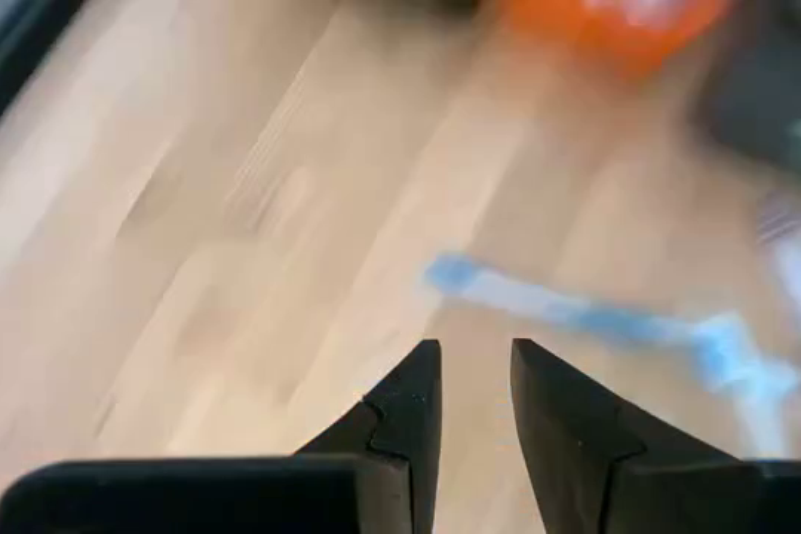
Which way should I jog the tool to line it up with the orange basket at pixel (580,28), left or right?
Right
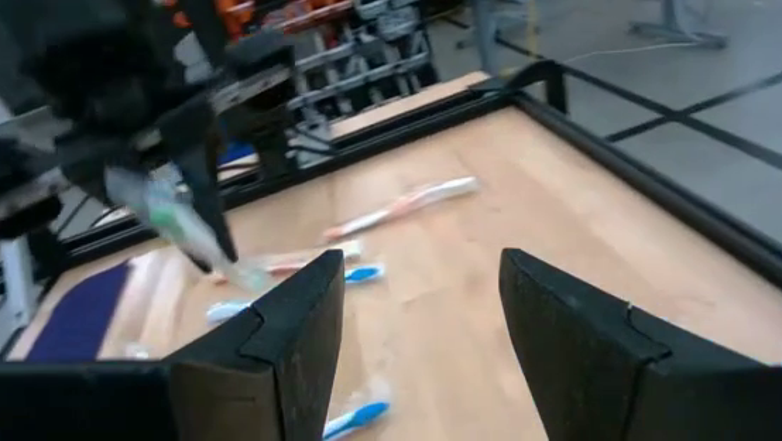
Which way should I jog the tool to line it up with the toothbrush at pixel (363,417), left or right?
Left
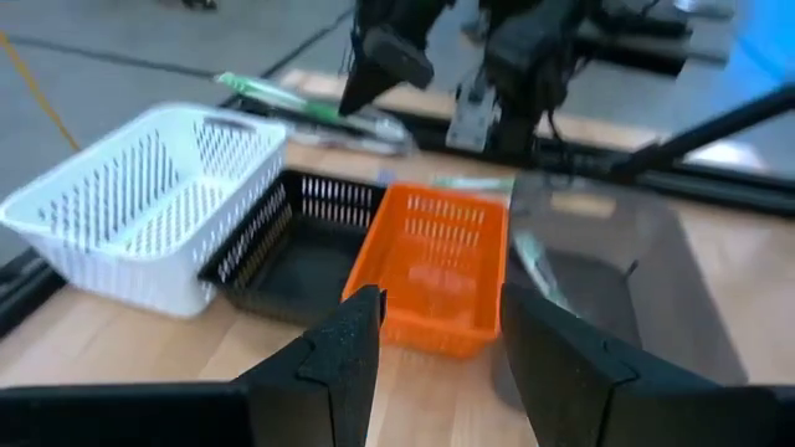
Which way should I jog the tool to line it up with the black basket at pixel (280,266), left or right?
Left
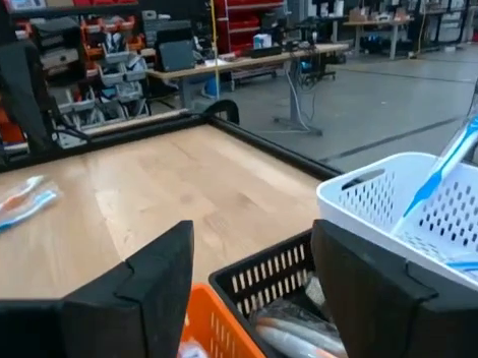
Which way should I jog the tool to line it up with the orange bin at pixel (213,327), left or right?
Left
